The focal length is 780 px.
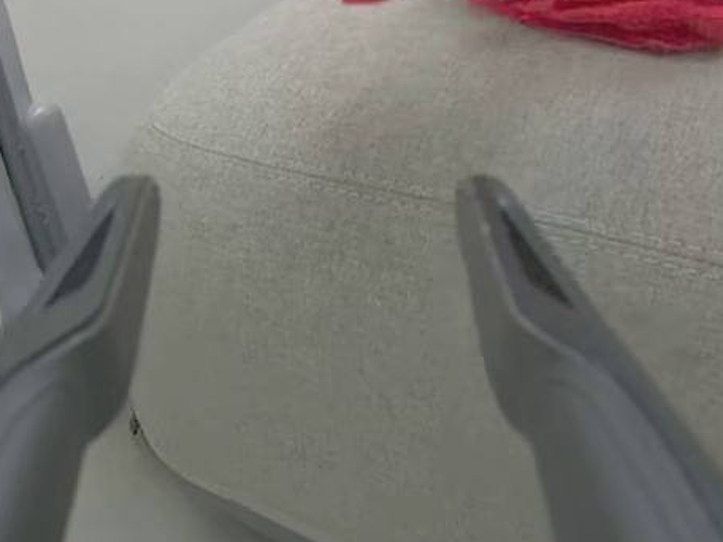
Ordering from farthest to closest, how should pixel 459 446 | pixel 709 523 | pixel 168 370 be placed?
pixel 168 370 → pixel 459 446 → pixel 709 523

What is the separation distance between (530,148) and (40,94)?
49.1 centimetres

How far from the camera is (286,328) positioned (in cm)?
37.1

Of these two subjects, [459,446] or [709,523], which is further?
[459,446]

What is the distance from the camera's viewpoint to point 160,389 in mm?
459

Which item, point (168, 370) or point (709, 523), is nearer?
point (709, 523)

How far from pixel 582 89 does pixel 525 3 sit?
73 mm

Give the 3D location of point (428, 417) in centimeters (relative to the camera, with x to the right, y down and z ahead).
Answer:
(2.9, 6.2, 35.1)

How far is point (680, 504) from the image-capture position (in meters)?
0.066

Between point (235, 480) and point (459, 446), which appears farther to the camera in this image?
point (235, 480)

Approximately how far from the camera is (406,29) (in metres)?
0.407

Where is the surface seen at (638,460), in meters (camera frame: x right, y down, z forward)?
(0.023, 0.016, 0.070)

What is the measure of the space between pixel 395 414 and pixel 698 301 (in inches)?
5.53

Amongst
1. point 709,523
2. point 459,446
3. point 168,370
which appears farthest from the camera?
point 168,370

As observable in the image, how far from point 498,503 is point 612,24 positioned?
22.4cm

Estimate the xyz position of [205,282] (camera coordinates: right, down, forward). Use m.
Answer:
(-0.078, 0.005, 0.389)

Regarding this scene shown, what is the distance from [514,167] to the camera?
32.0 cm

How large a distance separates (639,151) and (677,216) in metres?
0.032

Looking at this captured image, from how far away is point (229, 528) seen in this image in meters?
0.610

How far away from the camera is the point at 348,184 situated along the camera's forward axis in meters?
0.344

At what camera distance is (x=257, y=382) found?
401 mm

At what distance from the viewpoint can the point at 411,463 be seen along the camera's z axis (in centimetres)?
37.4

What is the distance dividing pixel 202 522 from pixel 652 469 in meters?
0.590
